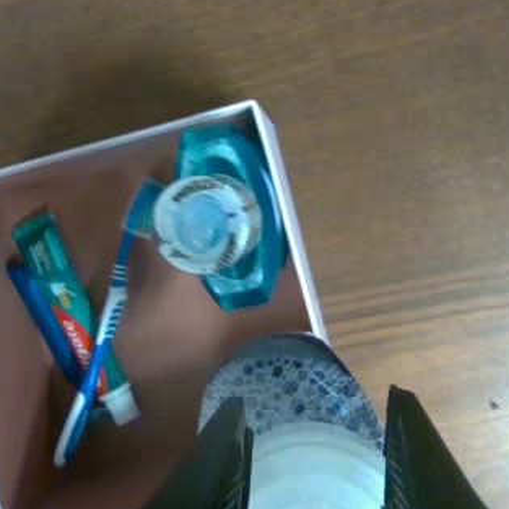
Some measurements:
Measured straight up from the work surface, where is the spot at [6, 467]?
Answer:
69 millimetres
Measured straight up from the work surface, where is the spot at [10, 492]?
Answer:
72 millimetres
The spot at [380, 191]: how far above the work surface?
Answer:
0 millimetres
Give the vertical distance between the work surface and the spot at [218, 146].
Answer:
135 millimetres
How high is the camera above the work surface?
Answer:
339 millimetres
